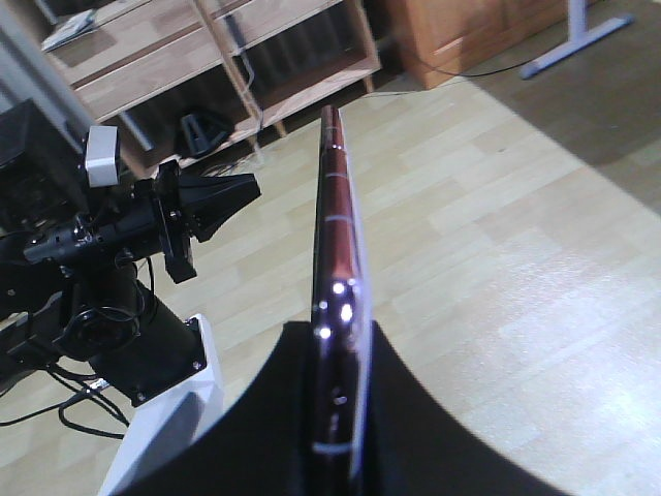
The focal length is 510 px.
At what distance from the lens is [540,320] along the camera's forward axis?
1307mm

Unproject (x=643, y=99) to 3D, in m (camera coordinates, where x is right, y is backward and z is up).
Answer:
(1.038, -1.701, 0.435)

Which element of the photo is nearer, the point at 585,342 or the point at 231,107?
the point at 585,342

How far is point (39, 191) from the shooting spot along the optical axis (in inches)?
72.58

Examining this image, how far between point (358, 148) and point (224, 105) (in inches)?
31.08

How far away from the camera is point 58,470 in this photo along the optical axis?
1540 millimetres

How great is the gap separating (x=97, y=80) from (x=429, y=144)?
1.296m

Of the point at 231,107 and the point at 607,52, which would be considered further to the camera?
the point at 231,107

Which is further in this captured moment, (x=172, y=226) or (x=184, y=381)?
(x=184, y=381)

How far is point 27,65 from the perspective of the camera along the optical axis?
7.359 ft

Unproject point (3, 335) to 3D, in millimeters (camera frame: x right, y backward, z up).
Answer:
(-301, -475, -96)

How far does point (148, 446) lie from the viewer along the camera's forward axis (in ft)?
1.746

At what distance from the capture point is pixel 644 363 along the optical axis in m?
1.148

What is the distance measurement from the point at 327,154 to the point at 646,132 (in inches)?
69.56

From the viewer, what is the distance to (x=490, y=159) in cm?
177.4

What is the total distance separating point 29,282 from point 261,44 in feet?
7.128

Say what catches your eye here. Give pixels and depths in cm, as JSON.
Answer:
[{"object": "brown wooden cabinet", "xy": [464, 31], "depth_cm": 209.5}, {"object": "light wooden shelf", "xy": [207, 62], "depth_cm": 205.1}, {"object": "phone", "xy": [337, 226], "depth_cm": 11.2}]

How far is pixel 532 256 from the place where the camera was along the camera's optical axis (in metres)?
1.447
